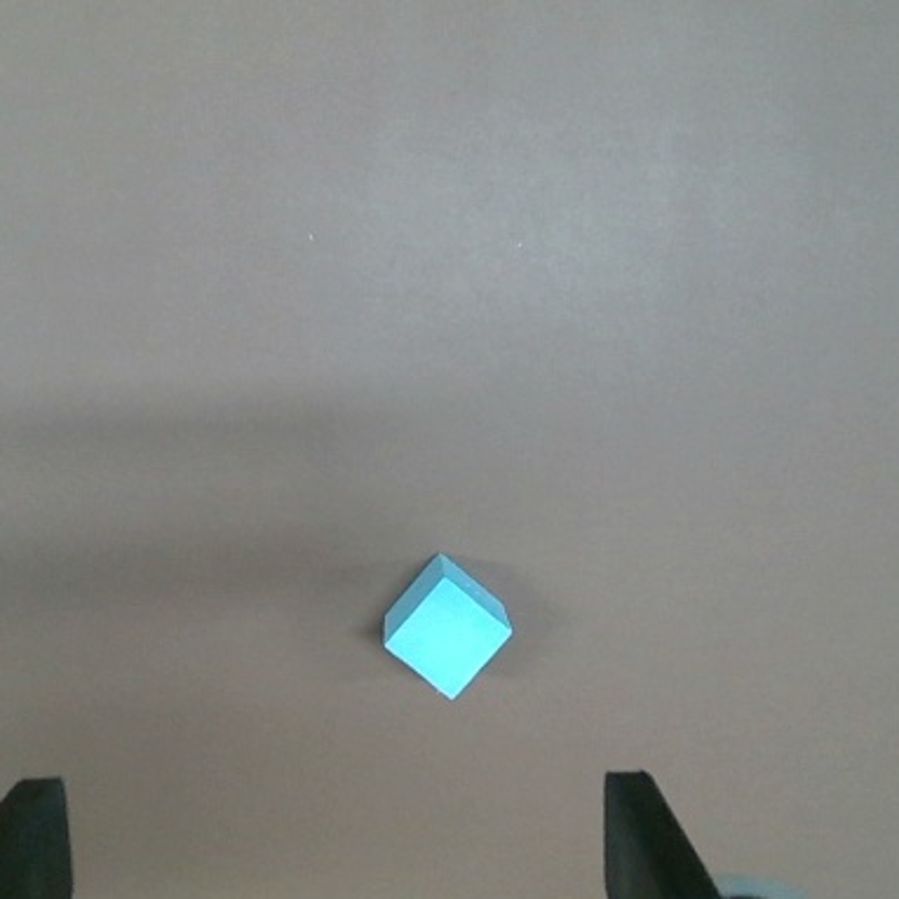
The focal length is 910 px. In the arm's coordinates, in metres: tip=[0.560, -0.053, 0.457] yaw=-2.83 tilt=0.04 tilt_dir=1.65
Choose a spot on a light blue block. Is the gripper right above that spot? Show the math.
Light blue block: pixel (449, 625)
Spot straight below the gripper: (383, 437)
Error right in the image ≈ 0.041 m
Error up in the image ≈ -0.113 m
Image right, in the arm's axes = (cos(yaw), sin(yaw)) = (cos(-2.83), sin(-2.83)) = (-0.952, -0.307)
Image up, in the arm's axes = (-sin(yaw), cos(yaw)) = (0.307, -0.952)
Move = error right · image right + error up · image up = 0.041 · (-0.952, -0.307) + (-0.113) · (0.307, -0.952) = (-0.074, 0.095) m
Target = tip + move = (0.560, -0.053) + (-0.074, 0.095) = (0.486, 0.042) m
Length of the move = √((-0.074)² + 0.095²) = 0.120 m
Lined up (within 0.02 m)? 0.120 ≥ 0.02, so no
